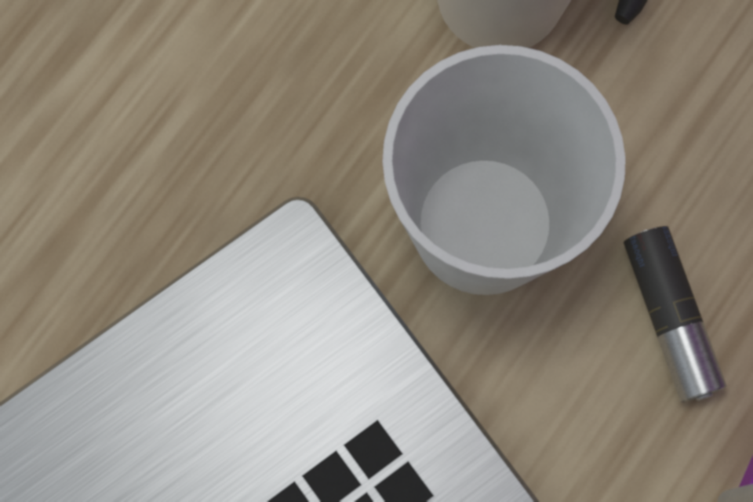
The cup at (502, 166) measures 8.0 centimeters across.
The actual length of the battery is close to 6.6 centimeters.
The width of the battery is 1.8 centimeters.
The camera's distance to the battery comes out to 53.0 centimeters.
